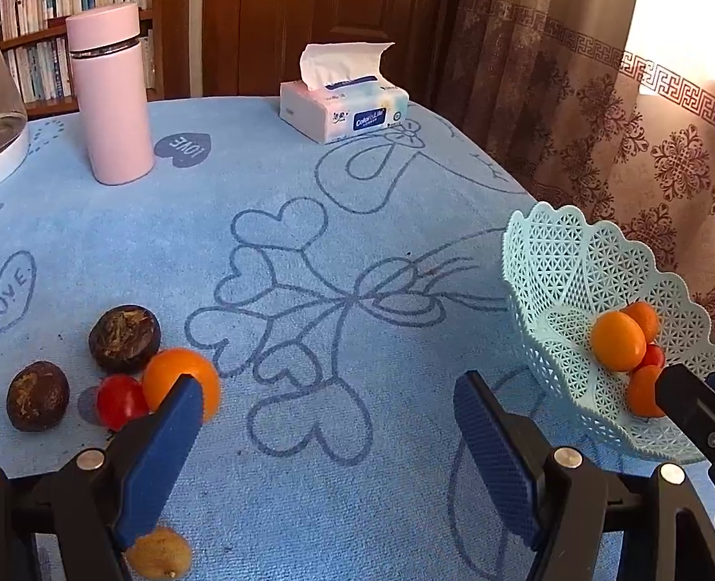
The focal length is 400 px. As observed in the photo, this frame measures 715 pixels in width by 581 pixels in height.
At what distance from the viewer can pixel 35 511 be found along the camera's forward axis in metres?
0.052

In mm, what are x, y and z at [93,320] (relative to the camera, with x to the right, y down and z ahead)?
(-160, 20, 204)

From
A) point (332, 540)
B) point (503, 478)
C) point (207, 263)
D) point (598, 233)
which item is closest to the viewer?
point (503, 478)

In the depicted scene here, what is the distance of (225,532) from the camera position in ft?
0.472

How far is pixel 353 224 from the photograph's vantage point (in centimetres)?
30.5

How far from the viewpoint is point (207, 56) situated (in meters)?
1.063

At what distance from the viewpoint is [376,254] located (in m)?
0.286

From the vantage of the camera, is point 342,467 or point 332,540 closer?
point 332,540

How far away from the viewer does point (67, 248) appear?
0.777 ft

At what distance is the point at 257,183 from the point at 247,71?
3.405ft

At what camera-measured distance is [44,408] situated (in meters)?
0.141

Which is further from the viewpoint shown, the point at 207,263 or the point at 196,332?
the point at 207,263

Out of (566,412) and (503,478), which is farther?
(566,412)

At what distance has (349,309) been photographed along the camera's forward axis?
24.5 cm

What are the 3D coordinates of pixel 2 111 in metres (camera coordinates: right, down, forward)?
(-0.372, -0.187, 0.262)

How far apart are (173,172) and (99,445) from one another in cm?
25.2

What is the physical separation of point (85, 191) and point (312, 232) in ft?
0.697

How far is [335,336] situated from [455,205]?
0.604 ft

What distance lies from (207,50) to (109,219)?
43.26 inches

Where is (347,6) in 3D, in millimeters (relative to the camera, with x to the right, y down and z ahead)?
(-16, -869, 1001)

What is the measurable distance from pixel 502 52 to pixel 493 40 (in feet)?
0.118

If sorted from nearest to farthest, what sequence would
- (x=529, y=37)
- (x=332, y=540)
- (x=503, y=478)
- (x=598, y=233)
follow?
(x=503, y=478)
(x=332, y=540)
(x=598, y=233)
(x=529, y=37)

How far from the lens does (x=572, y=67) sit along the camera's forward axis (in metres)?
0.702
